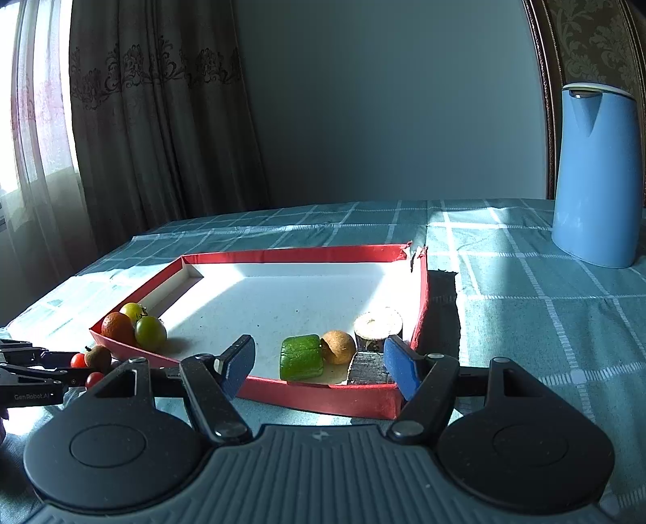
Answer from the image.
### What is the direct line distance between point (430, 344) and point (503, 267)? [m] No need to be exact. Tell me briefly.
The actual distance between point (430, 344) and point (503, 267) is close to 0.16 metres.

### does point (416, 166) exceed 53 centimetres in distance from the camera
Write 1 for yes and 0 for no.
1

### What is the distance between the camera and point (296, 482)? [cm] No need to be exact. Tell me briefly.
Point (296, 482) appears at a camera distance of 4 centimetres.

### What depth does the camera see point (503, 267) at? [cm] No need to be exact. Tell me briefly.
Point (503, 267) lies at roughly 30 centimetres from the camera.

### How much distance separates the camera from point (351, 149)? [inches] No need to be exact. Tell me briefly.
The distance from the camera to point (351, 149) is 44 inches.

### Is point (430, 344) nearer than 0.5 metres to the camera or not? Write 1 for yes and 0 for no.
1

